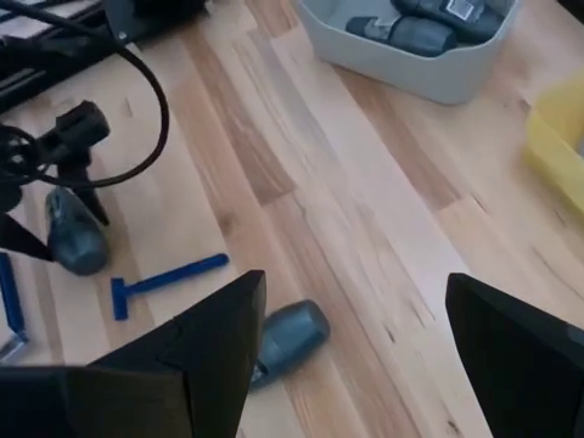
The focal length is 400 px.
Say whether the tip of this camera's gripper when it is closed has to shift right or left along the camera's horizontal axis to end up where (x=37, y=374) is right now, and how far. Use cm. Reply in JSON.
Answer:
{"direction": "left", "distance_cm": 4.1}

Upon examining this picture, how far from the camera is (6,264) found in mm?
422

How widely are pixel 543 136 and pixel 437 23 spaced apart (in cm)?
14.8

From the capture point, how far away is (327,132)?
393 mm

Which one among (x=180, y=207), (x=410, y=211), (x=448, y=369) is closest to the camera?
(x=448, y=369)

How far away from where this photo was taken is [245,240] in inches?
14.64

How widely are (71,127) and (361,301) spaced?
0.886ft

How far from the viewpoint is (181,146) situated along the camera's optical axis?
430mm

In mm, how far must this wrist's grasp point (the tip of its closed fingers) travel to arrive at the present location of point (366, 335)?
224

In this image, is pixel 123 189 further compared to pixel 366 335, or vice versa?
pixel 123 189

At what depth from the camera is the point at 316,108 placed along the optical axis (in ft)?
1.331

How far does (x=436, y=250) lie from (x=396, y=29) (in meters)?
0.203

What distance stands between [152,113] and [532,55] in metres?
0.402

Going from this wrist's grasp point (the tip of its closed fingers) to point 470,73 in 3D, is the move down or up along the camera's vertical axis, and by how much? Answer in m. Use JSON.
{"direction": "up", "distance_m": 0.142}

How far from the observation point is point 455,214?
332mm

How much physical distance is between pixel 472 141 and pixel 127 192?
0.348 meters

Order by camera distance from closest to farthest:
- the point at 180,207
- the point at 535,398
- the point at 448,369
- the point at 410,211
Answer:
the point at 535,398 < the point at 448,369 < the point at 410,211 < the point at 180,207

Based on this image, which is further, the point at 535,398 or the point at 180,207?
the point at 180,207

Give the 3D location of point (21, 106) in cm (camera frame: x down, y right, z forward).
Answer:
(-14.0, -33.6, 51.4)

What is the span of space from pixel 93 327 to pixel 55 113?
27.5cm

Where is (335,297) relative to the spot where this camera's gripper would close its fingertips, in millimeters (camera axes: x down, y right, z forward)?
(47, 19, 224)

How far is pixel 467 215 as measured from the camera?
32.9 cm

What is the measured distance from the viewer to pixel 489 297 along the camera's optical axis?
0.084 m

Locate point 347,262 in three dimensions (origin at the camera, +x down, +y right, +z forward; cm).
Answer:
(3.7, 4.9, 34.0)

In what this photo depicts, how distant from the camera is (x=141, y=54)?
497 mm

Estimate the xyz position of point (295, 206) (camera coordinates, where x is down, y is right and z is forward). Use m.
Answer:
(-0.012, 0.004, 0.372)

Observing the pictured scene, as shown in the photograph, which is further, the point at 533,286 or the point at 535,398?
the point at 533,286
